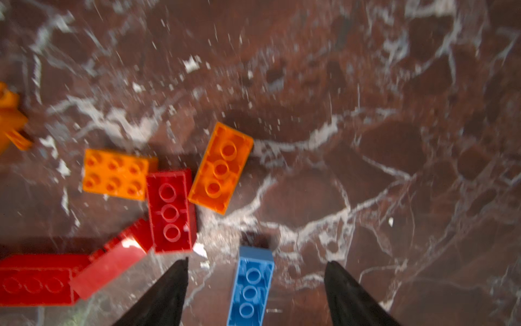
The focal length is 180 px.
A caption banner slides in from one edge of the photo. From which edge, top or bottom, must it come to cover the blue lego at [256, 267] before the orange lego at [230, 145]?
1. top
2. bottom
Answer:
2
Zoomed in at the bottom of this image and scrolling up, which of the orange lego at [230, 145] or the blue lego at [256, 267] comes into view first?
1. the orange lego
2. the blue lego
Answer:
2
